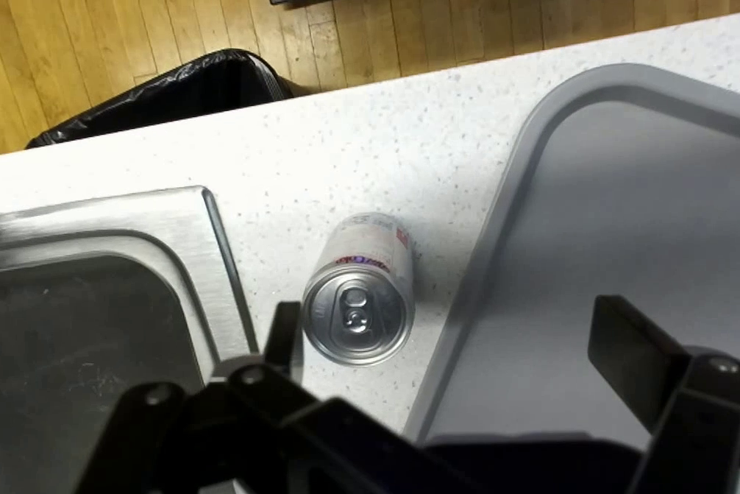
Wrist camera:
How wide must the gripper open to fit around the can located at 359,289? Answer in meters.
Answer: Roughly 0.052 m
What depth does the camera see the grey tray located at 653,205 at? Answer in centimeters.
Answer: Roughly 32.9 cm
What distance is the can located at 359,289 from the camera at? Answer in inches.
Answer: Roughly 10.1 in
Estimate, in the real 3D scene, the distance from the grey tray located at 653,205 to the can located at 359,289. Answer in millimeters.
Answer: Roughly 202 mm
